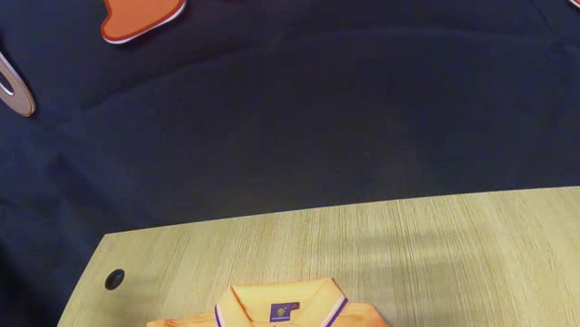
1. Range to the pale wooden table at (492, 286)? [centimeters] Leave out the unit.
28.1
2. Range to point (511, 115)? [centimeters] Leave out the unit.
30.8
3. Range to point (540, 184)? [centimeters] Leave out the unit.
38.7
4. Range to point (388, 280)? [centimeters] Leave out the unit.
33.9
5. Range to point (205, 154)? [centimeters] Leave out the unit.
42.8
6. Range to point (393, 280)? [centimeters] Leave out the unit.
33.7
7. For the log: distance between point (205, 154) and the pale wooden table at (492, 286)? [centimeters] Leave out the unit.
44.1
